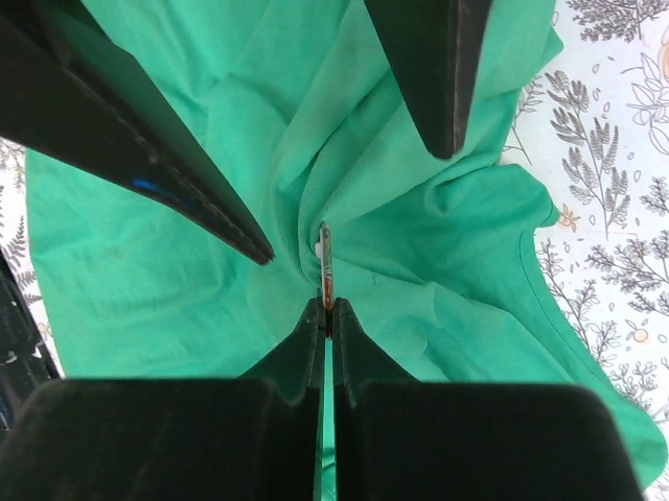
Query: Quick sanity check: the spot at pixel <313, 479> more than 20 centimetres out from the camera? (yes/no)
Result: No
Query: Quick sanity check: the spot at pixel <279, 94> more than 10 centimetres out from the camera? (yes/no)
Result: Yes
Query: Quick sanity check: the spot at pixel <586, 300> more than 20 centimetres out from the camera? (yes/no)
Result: Yes
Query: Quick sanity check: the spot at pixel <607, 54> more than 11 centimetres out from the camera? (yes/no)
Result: Yes
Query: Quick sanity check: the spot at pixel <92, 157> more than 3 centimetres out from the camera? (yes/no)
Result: Yes
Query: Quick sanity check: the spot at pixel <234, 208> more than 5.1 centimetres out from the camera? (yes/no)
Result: Yes
